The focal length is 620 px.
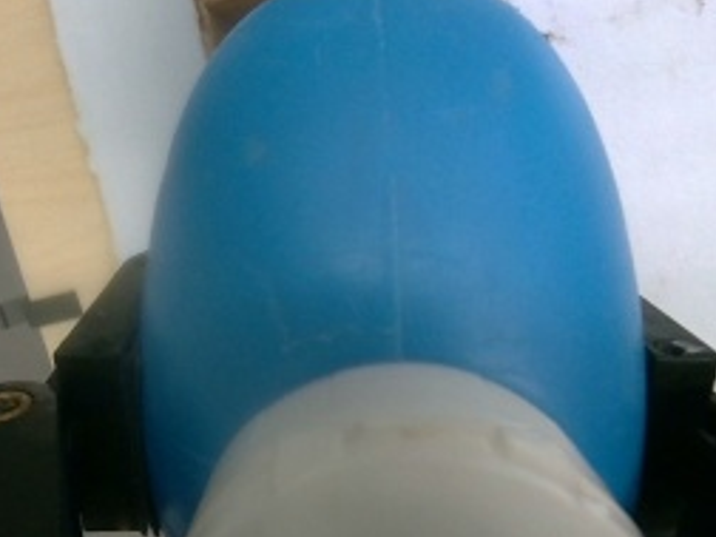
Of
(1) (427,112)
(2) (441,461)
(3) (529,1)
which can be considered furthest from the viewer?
(3) (529,1)

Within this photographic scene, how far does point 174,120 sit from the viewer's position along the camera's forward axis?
40.2 cm

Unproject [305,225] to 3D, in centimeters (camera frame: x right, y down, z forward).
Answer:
(-0.6, -0.5, 7.1)

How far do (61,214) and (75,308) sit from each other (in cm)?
7.2

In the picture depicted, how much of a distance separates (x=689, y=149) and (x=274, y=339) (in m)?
0.414

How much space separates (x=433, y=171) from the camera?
0.239ft

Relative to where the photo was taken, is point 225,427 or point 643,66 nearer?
point 225,427

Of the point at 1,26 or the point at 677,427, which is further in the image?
the point at 1,26

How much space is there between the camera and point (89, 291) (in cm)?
44.5

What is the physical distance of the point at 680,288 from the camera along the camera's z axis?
0.435 metres

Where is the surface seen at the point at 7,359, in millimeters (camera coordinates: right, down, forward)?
(-705, 183, 1170)

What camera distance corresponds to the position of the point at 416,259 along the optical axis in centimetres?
7.0

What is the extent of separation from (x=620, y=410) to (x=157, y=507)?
5.9 centimetres

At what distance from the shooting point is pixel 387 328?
2.69 inches

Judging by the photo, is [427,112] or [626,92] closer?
[427,112]

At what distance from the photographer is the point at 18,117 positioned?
41.3 centimetres

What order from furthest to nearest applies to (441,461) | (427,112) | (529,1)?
(529,1) > (427,112) > (441,461)

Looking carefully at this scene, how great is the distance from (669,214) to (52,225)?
42.5 cm

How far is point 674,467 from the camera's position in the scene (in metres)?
0.084

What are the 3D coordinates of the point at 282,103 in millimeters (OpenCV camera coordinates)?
(-9, -20, 75)

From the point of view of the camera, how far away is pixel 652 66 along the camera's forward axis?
0.398 meters

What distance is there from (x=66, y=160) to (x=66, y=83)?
2.07 inches
